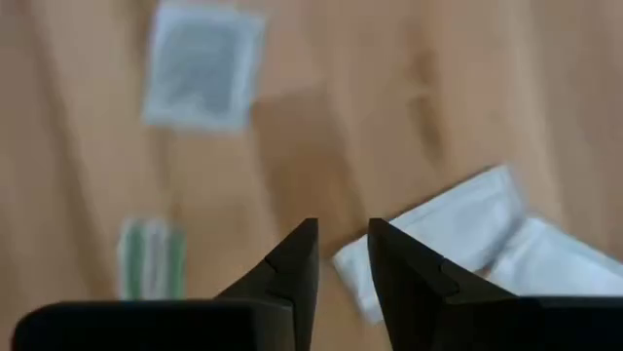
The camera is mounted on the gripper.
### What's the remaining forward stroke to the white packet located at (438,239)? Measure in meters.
0.029 m

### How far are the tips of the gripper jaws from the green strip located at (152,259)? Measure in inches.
4.1 in

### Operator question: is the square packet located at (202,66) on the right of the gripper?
no

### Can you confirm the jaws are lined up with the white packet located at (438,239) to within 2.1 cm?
no

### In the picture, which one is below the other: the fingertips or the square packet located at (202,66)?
the fingertips

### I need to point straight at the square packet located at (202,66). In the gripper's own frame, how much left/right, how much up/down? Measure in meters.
left by 0.063 m, up by 0.052 m

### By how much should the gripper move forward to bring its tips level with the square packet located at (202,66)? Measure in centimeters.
5.8 cm

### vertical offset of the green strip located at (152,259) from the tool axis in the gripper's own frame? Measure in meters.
down by 0.037 m

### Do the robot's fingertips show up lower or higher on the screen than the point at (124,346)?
higher

